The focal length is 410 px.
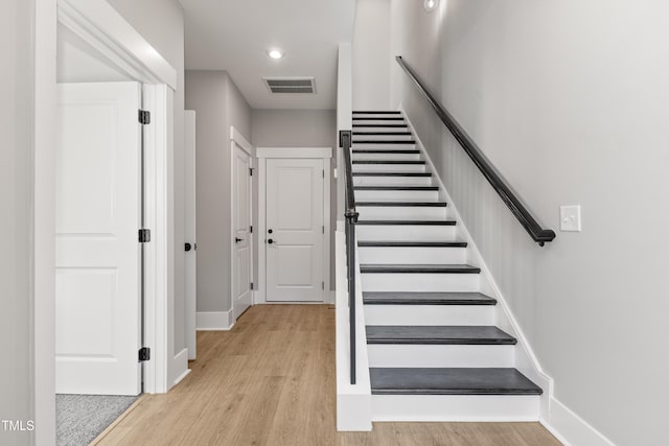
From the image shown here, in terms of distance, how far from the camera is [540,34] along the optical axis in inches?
82.7

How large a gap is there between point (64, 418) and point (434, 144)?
3588 mm

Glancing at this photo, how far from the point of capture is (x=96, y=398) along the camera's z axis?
248 centimetres

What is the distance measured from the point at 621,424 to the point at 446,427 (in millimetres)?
751

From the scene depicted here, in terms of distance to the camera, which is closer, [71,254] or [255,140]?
[71,254]

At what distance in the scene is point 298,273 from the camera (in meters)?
5.51

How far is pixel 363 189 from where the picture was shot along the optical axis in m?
3.78

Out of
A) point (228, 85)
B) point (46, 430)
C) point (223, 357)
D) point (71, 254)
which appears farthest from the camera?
point (228, 85)

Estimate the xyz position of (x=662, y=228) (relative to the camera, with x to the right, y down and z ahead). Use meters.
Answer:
(1.10, 0.02, 1.38)

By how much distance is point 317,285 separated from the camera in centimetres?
551

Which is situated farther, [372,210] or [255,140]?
[255,140]

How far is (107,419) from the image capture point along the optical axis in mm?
2217

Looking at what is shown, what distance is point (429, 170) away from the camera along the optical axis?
166 inches

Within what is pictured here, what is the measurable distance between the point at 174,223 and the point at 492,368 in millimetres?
2209

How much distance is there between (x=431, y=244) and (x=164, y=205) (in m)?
1.91

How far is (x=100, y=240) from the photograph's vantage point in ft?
8.36

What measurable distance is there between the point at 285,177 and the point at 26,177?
13.7 feet

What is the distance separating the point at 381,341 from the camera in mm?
2334

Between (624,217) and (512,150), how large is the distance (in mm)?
976

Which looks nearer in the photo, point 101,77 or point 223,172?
point 101,77

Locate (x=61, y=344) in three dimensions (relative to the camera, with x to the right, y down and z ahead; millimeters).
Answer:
(-1705, 756, 2553)

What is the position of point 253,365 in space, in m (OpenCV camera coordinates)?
(-0.61, 1.07, 3.07)

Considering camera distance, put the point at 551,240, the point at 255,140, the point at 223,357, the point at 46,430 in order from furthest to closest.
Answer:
the point at 255,140 > the point at 223,357 > the point at 551,240 > the point at 46,430
